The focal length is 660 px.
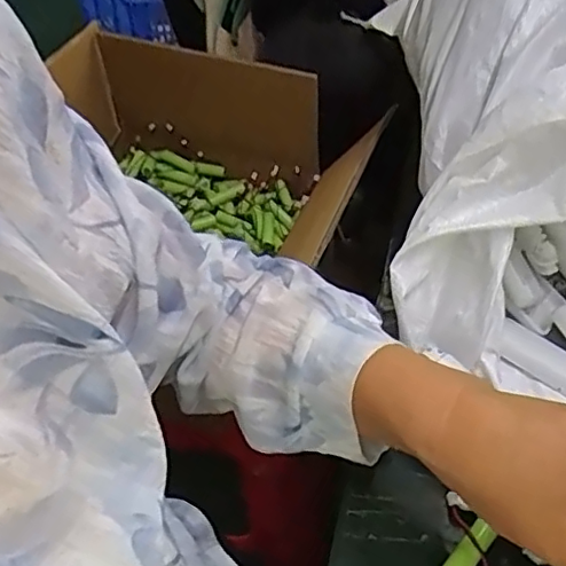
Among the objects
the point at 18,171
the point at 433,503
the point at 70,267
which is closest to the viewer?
the point at 18,171

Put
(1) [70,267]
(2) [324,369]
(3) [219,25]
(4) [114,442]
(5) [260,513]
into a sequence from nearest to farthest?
(1) [70,267] < (4) [114,442] < (2) [324,369] < (5) [260,513] < (3) [219,25]

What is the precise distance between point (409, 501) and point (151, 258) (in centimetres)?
20.0

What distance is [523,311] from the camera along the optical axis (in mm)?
452

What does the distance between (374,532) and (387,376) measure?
11.0 centimetres

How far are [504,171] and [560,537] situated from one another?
0.23 m

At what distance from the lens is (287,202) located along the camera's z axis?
0.87 metres

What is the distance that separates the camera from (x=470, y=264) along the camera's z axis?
0.41 meters

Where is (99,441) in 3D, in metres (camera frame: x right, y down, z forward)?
(-0.067, 0.059, 0.250)

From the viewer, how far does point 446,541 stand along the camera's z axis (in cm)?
35.4

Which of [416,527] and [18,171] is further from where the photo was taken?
[416,527]

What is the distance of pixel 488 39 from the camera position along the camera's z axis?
0.49m

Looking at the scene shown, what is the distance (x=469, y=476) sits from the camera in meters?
0.27

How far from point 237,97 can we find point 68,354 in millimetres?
655

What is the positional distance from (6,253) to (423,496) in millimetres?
266

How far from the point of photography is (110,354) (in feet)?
0.78

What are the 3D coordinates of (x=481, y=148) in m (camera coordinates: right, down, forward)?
(0.120, -0.081, 0.398)

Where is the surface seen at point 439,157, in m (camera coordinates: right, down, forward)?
(0.116, -0.091, 0.487)

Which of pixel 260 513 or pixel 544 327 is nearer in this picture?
pixel 544 327

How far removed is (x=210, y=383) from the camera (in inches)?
14.67

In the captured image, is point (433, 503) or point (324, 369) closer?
point (324, 369)

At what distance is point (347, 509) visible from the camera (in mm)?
369

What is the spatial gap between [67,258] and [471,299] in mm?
261
